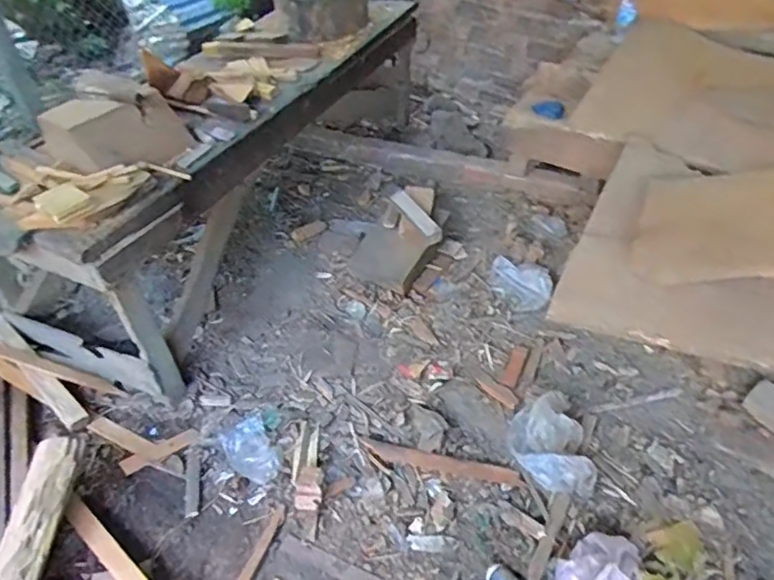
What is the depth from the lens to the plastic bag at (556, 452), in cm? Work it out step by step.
Edge pixels: (531, 401), (587, 499)
Physical size across the line of sight ≈ 32.1 cm
Apparent size = √((587 - 531)² + (499 - 401)²) = 113 px
Focal length ≈ 580 px
Depth = focal length · physical size / apparent size = 580 · 32.1 / 113 = 164.8 cm
